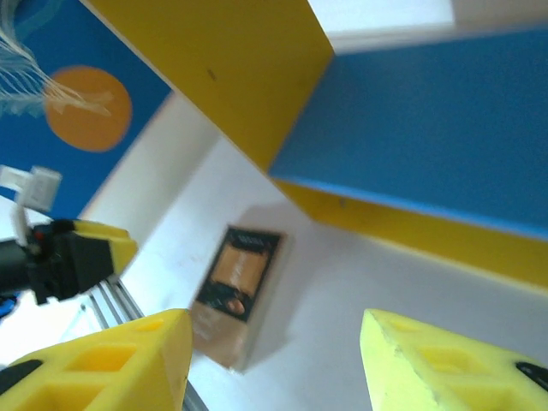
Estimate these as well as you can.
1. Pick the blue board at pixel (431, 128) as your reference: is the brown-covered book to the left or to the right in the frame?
Left.
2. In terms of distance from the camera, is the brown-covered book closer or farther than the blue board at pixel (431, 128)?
Farther.
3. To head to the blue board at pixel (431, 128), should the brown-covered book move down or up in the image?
Up.
